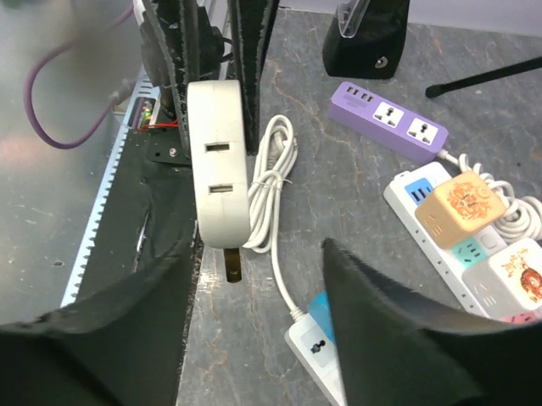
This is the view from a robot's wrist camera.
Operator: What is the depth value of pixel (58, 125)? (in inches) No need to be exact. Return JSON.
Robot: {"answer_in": 19}
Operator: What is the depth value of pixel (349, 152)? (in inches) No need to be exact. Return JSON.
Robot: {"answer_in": 20}
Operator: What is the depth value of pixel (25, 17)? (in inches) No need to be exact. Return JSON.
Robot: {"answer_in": 23}
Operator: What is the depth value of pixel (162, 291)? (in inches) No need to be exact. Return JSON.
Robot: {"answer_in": 4}
